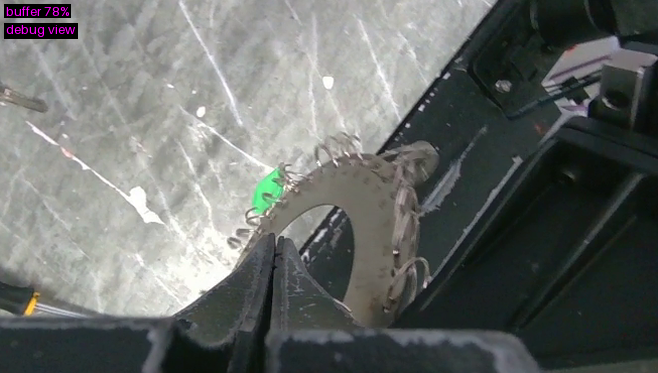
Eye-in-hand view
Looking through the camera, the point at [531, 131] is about 43.9 cm away.
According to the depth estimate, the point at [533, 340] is 10.6 cm from the camera.
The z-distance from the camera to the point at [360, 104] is 37.4 cm.
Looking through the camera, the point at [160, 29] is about 30.9 cm away.
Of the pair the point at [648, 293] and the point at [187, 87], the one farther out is the point at [187, 87].
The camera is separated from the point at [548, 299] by 11.0 cm.
